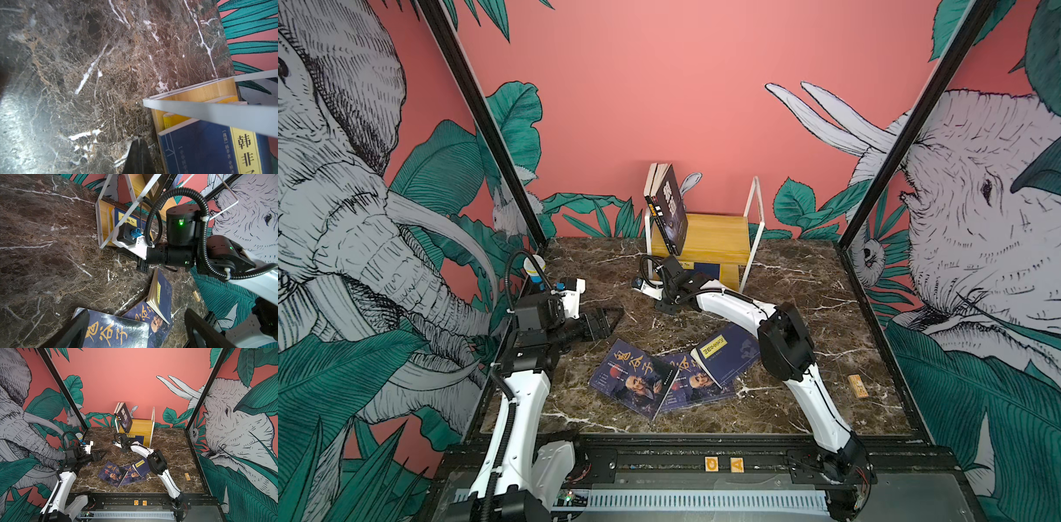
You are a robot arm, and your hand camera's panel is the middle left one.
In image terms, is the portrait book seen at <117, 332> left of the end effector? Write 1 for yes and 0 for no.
1
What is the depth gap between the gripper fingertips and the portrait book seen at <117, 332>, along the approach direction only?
I'd say 0.084 m.
